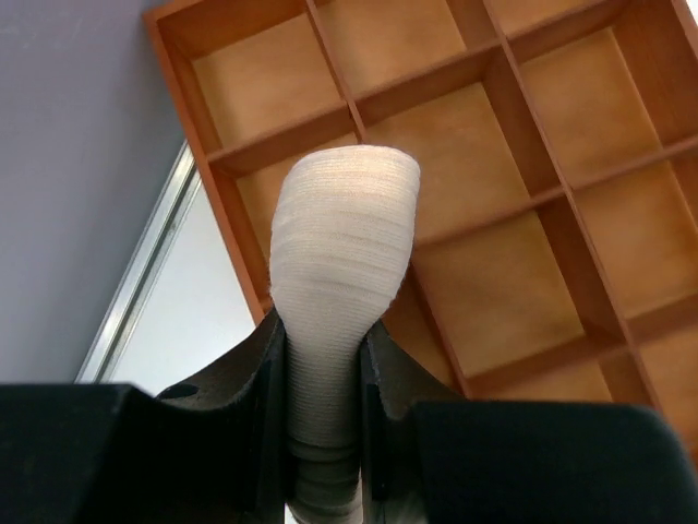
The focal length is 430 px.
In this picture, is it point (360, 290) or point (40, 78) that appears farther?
point (40, 78)

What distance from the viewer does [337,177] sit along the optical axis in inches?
4.63

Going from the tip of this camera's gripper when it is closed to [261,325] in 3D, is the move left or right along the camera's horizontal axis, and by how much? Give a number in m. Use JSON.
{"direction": "left", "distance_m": 0.018}

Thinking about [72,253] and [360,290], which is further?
[72,253]

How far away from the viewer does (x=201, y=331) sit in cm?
26.9

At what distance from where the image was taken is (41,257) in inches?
8.90

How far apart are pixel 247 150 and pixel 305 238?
0.421 feet

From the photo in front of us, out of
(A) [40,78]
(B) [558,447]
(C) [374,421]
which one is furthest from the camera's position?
(A) [40,78]

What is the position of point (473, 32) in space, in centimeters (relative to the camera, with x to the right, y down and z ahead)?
(7.2, -13.2, 24.0)

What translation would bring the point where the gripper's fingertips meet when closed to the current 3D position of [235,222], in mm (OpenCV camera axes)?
(-54, -40, 79)

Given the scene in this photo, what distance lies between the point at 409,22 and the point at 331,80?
60 mm

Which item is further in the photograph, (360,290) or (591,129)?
(591,129)

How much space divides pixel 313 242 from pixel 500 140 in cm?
18.6

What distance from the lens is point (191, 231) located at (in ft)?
0.893

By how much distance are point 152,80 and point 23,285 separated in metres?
0.134

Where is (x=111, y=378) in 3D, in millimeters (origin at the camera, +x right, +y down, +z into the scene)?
(-153, 74, 274)

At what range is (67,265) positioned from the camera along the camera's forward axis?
0.808 feet

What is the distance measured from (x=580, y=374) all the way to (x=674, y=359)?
0.057 metres

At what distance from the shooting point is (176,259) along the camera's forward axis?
10.73 inches

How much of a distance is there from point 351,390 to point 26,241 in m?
0.196

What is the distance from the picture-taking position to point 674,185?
0.245 m

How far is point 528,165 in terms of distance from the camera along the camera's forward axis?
242 millimetres

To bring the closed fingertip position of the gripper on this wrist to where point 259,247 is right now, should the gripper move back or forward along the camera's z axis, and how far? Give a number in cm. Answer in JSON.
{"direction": "forward", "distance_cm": 10.2}

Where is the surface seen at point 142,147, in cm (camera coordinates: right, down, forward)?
(-12.7, -7.3, 26.3)

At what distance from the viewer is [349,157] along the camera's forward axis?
4.70 inches

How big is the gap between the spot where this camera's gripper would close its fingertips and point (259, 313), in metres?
0.074

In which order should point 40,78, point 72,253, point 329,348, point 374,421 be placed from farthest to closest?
point 72,253
point 40,78
point 329,348
point 374,421
